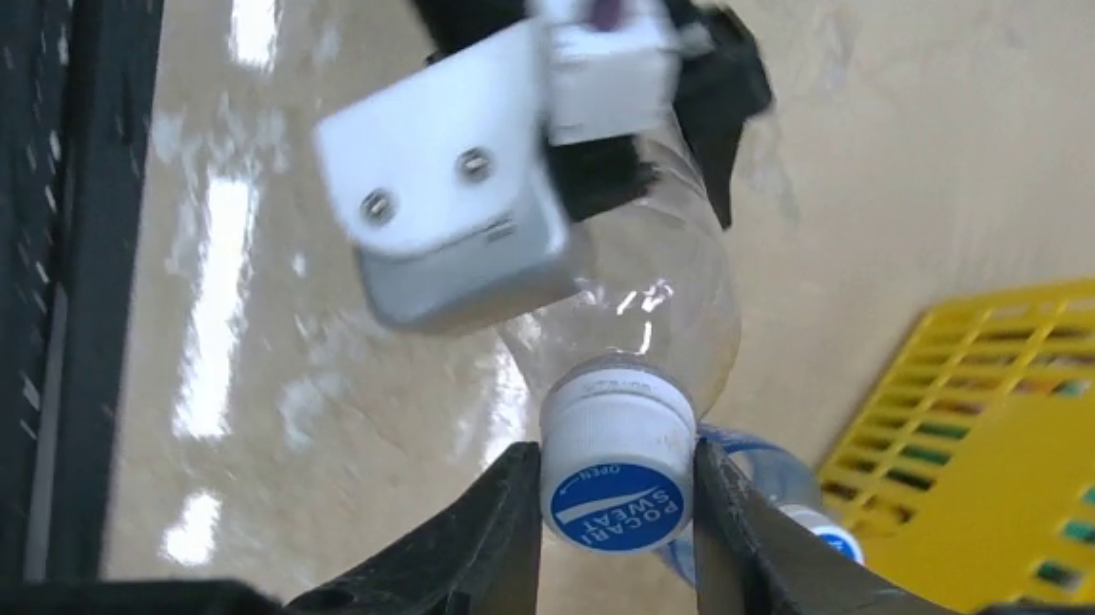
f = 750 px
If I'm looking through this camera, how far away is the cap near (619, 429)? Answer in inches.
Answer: 5
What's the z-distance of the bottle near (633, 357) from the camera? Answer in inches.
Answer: 6
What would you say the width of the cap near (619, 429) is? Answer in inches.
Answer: 1
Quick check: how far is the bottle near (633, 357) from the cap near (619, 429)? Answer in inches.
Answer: 1
